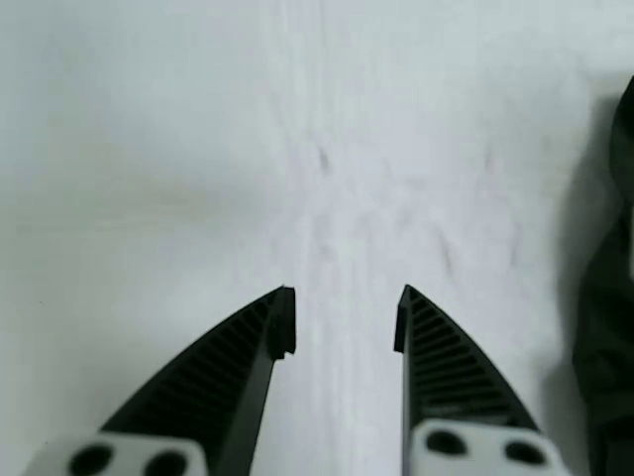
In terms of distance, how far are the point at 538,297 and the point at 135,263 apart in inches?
7.45

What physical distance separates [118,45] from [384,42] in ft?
0.414

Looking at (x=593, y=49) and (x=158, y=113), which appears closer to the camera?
(x=593, y=49)

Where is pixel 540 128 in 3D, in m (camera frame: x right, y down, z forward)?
(0.094, -0.046, 0.188)

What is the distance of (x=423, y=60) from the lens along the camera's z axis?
0.193m

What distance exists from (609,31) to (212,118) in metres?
0.173

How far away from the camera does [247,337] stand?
0.111 meters

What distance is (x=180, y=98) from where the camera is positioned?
21.2 centimetres

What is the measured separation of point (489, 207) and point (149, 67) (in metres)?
0.170

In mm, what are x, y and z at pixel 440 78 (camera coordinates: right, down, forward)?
(53, -68, 193)

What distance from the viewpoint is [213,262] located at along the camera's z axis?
21.7 centimetres

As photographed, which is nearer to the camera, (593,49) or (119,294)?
(593,49)

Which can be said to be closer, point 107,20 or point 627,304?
point 627,304

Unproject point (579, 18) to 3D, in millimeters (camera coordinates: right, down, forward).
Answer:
(107, -90, 182)

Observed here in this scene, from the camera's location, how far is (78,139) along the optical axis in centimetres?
22.2

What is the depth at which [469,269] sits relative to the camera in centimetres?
19.8

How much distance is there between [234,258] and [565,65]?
0.544 ft

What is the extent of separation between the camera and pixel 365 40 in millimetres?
196

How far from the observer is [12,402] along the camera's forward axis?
0.243 m

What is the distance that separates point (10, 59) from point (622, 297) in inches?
11.93

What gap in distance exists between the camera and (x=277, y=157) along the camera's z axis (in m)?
0.207
